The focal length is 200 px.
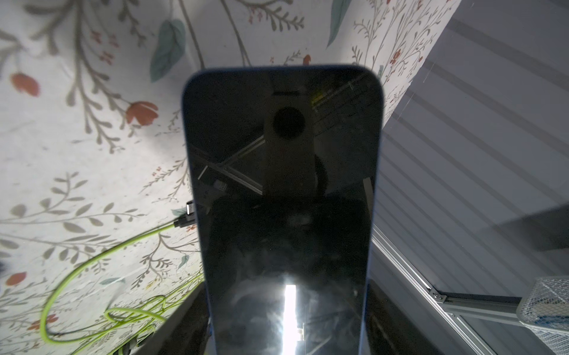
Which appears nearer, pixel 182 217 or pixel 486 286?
pixel 182 217

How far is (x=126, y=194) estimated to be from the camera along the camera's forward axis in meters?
0.106

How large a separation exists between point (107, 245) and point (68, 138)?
0.079 meters

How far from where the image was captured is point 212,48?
8.5 cm

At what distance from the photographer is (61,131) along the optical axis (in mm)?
70

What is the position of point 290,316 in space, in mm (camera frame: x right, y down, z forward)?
(3, 54, 84)

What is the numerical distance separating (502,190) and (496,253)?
0.161 m

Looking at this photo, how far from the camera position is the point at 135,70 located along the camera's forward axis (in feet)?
0.238

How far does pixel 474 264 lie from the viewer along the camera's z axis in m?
0.475

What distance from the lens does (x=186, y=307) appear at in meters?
0.076

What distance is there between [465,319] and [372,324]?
0.813m

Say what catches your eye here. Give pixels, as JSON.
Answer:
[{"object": "blue-edged phone", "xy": [283, 185]}]

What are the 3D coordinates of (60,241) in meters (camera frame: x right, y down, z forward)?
(-0.112, 0.030, 0.099)

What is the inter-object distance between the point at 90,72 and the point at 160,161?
48mm

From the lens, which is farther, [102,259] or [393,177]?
[393,177]

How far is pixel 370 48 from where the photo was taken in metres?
0.169

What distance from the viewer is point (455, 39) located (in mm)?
286

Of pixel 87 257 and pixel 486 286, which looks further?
pixel 486 286
